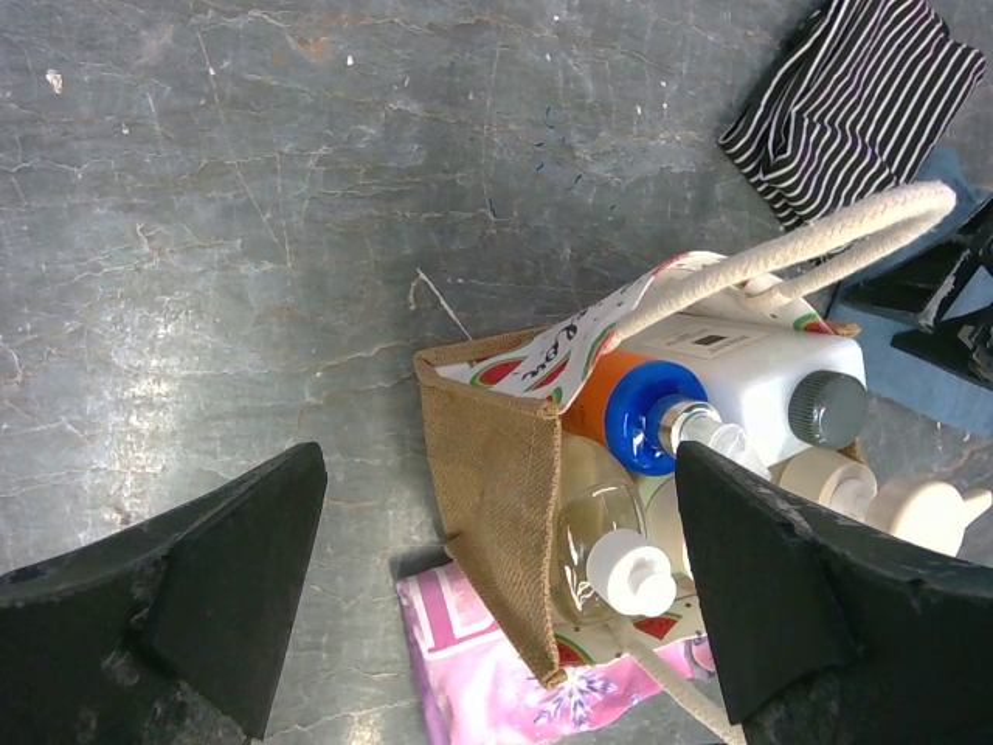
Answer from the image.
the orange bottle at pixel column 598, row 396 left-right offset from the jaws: right 4.7 cm
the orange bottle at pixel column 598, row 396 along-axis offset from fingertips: 9.4 cm
